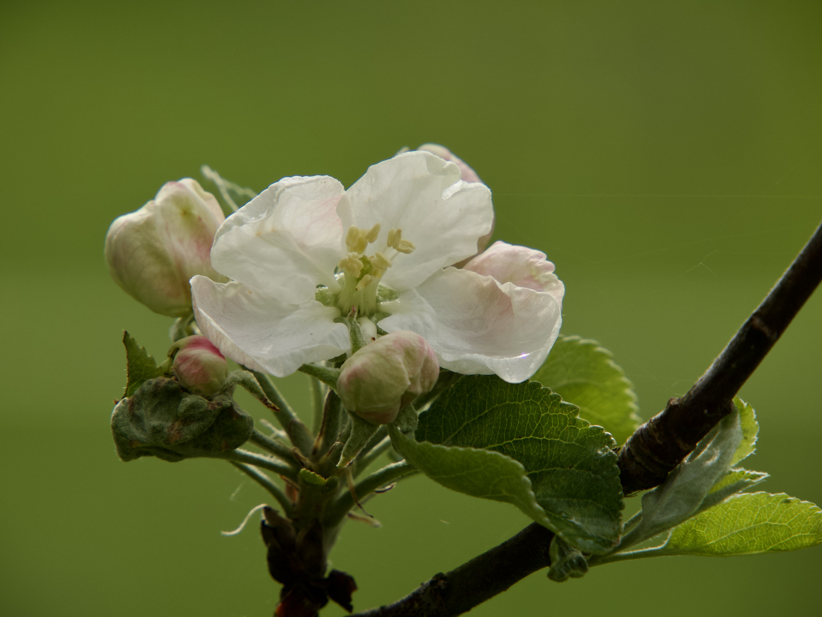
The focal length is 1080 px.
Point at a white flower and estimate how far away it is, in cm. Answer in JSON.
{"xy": [375, 273], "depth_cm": 12.5}
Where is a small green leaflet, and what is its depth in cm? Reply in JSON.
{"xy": [528, 446], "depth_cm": 11.6}
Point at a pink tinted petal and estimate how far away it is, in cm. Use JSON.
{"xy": [479, 323], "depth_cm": 12.1}
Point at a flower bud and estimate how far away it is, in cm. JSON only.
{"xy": [164, 247], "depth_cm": 12.6}
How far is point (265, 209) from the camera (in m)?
0.116
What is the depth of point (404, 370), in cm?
10.6
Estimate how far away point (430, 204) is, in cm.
12.5
